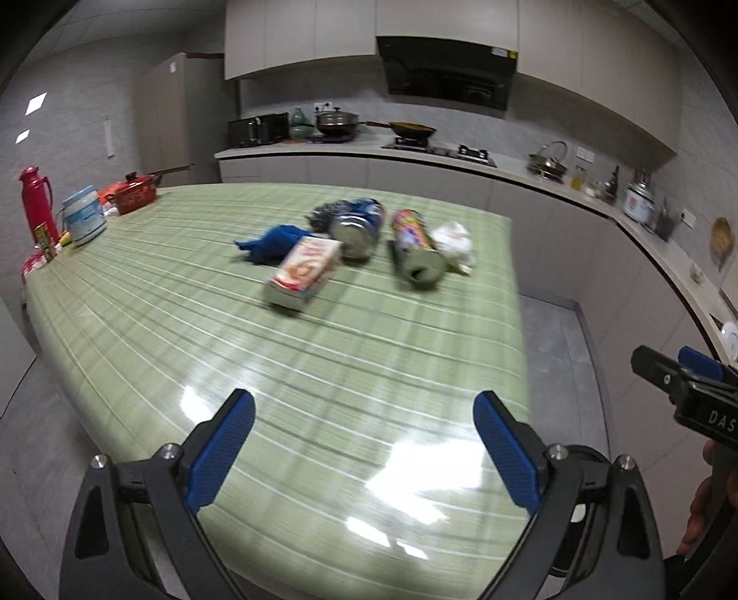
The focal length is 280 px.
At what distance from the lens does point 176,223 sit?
20.41 inches

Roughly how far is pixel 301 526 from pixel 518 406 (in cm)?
19.4

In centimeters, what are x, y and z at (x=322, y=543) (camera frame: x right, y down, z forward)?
(-2.4, 14.0, 12.8)

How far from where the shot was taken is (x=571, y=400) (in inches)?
43.74

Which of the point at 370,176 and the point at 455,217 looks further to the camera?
the point at 370,176

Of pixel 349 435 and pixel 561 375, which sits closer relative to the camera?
pixel 349 435

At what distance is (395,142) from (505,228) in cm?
147.0

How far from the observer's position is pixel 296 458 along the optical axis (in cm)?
17.5

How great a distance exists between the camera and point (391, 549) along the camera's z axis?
12.6 cm

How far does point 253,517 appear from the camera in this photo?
13.8 centimetres

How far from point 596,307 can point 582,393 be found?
578mm

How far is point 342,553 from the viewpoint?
0.407ft

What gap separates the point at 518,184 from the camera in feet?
4.372

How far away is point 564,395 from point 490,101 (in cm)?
192.1

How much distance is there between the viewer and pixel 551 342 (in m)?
1.421

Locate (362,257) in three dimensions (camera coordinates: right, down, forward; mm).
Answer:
(3, -76, 376)

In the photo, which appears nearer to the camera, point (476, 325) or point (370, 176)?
point (476, 325)

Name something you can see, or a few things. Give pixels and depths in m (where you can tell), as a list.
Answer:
- box (305,270): 0.301 m
- blue can (359,226): 0.339 m
- red pot (135,193): 0.631 m
- pale tub (83,216)
- colourful can (415,245): 0.318 m
- green striped table (231,351): 0.250 m
